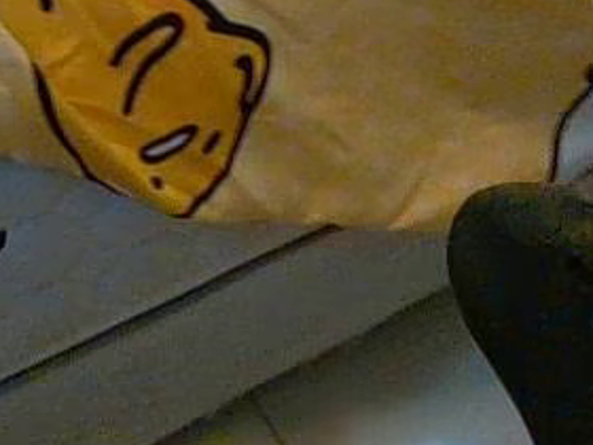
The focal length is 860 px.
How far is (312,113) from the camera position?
0.411 meters

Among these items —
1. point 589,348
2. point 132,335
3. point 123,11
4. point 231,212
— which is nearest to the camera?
point 589,348

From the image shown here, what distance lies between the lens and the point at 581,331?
0.084m

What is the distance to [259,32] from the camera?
36.3 centimetres

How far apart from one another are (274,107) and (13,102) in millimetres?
123

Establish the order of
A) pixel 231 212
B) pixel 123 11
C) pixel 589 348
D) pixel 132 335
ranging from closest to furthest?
pixel 589 348 → pixel 123 11 → pixel 231 212 → pixel 132 335

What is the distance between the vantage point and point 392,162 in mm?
455

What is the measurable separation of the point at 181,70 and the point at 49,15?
0.064 meters

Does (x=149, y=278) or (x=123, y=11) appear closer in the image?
(x=123, y=11)

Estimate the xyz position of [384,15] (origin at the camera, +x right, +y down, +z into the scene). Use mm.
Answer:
(39, -94, 393)

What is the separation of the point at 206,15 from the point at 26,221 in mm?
133

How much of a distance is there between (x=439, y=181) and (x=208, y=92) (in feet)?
0.529

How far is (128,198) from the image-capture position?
40.4 cm

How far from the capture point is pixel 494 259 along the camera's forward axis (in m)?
0.100

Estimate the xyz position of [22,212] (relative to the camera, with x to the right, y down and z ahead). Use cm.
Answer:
(-12.7, -0.4, 38.8)

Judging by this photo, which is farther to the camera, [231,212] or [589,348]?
[231,212]

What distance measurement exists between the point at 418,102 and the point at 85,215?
7.01 inches

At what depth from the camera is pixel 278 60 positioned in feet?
1.244

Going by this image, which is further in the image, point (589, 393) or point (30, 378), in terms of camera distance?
point (30, 378)

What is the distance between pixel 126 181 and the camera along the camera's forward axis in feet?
1.247

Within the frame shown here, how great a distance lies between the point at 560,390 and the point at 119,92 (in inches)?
11.33

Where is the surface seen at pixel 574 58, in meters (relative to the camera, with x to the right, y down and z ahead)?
(0.145, -0.087, 0.472)

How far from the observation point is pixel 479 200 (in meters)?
0.105
